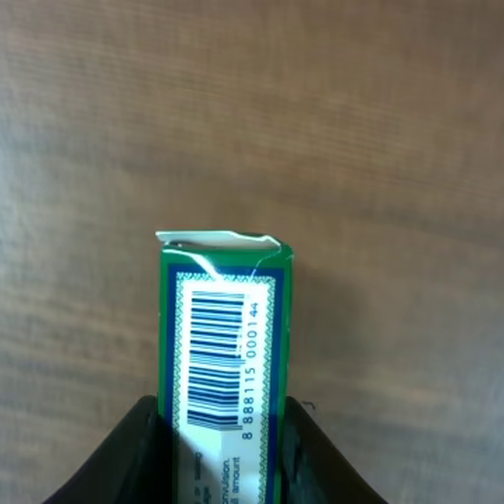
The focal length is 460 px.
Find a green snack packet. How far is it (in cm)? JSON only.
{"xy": [224, 266], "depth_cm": 7.9}
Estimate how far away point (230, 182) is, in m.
0.124
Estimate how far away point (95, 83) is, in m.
0.126
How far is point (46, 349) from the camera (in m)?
0.122
